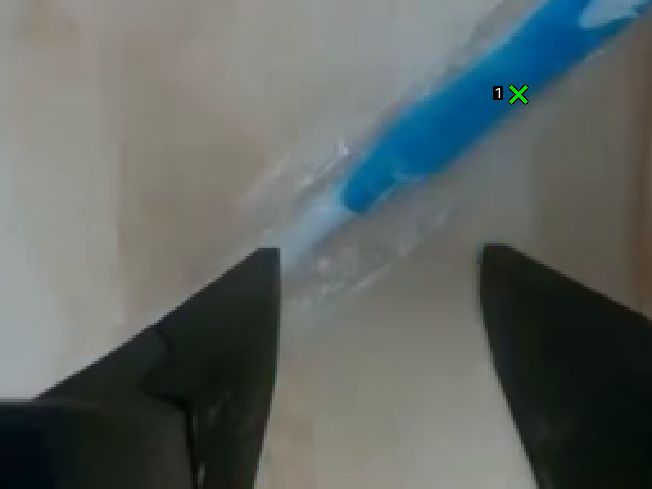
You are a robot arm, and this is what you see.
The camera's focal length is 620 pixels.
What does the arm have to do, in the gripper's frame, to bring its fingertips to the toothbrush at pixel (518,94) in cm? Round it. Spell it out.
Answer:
Right two centimetres, then up three centimetres, then forward zero centimetres
